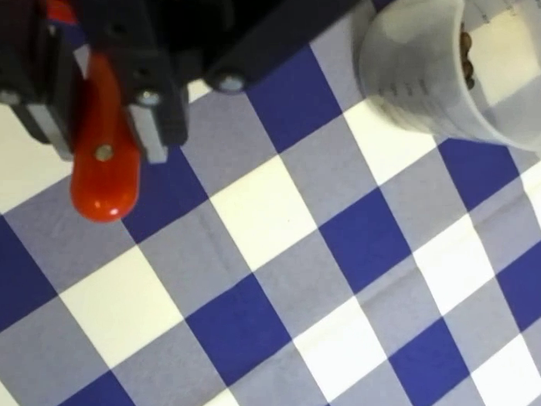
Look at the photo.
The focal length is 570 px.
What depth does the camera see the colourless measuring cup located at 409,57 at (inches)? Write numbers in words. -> Nine inches.
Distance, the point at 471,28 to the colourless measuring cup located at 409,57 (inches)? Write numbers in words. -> Three inches.
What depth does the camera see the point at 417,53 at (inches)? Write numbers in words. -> Nine inches.
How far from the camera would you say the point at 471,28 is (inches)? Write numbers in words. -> Twelve inches.
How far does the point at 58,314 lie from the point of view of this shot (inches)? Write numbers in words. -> Ten inches.
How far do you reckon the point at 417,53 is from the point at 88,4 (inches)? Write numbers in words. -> Seven inches.
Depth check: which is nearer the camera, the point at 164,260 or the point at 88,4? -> The point at 88,4.
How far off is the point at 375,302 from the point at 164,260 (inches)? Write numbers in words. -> Five inches.
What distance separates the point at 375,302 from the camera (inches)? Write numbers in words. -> Twelve inches.
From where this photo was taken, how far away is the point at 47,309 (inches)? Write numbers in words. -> Ten inches.
